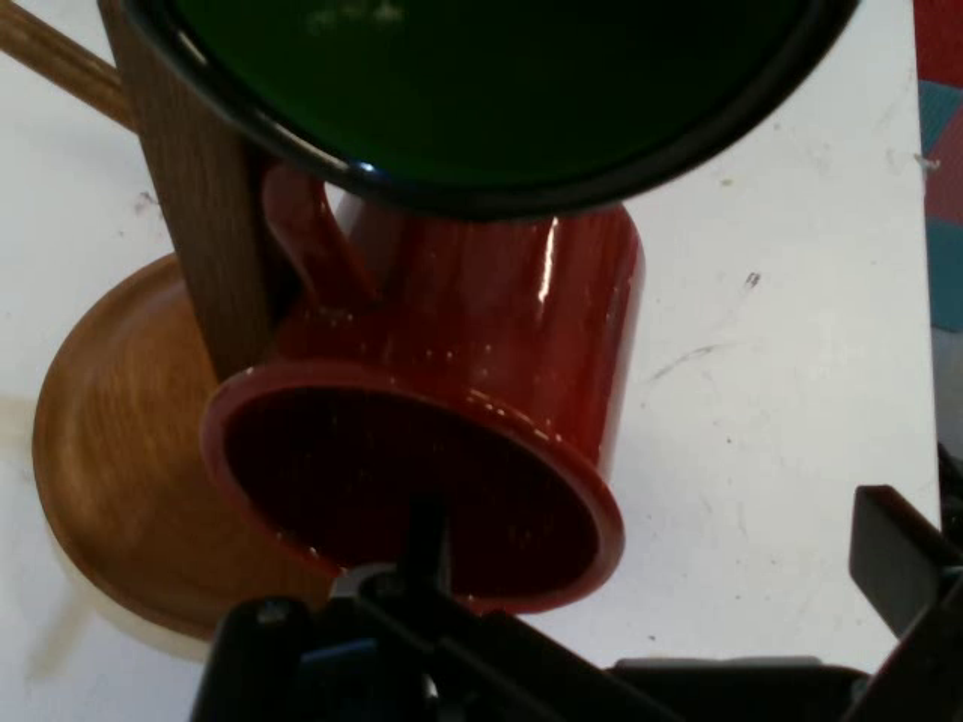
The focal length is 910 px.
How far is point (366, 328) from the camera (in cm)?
18.9
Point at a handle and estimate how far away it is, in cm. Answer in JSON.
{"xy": [333, 271], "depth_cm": 18.9}
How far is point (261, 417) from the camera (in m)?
0.220
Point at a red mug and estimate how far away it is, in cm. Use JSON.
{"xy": [446, 361], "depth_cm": 18.4}
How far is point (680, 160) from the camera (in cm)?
12.1
